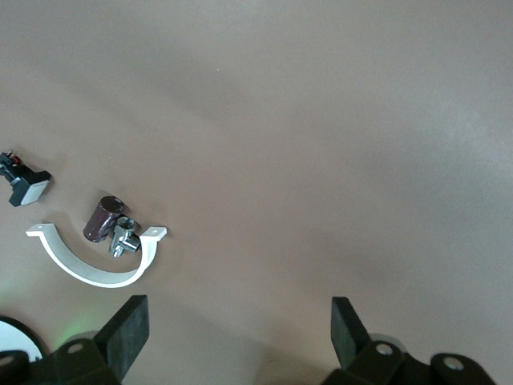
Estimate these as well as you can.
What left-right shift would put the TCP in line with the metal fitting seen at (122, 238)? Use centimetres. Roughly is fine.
left: 17 centimetres
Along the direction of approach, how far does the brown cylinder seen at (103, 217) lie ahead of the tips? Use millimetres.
approx. 221 millimetres
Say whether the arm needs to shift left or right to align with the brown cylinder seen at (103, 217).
left
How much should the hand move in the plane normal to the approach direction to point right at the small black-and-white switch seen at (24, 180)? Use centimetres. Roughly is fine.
left: 28 centimetres, up: 6 centimetres
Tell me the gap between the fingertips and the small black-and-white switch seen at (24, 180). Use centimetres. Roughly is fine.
approx. 36 centimetres
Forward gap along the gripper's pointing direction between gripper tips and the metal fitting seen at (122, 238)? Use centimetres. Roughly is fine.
approx. 24 centimetres
